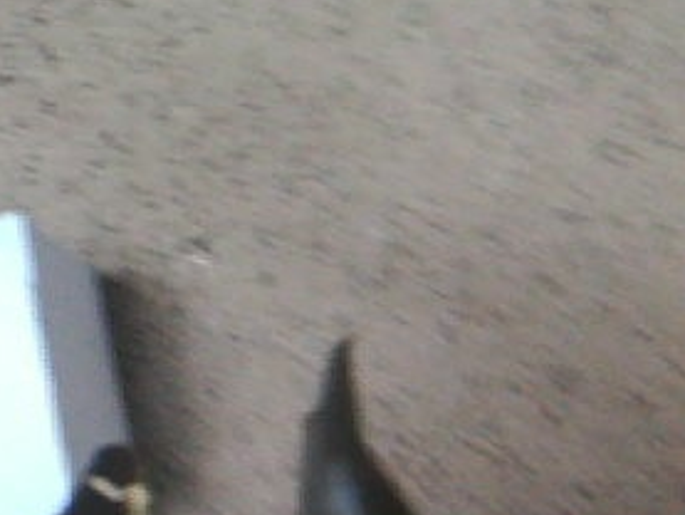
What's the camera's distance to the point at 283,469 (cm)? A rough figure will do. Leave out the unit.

27

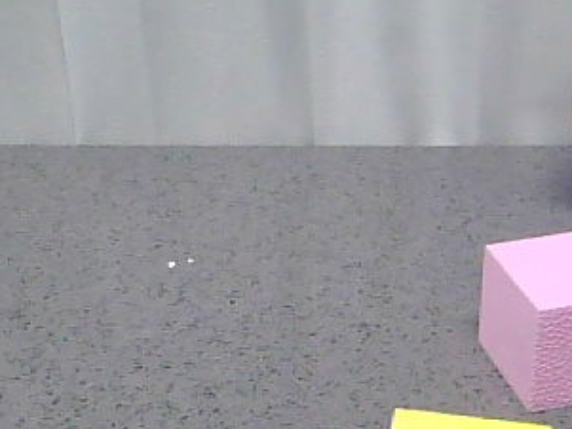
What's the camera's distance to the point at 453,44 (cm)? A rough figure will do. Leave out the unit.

69

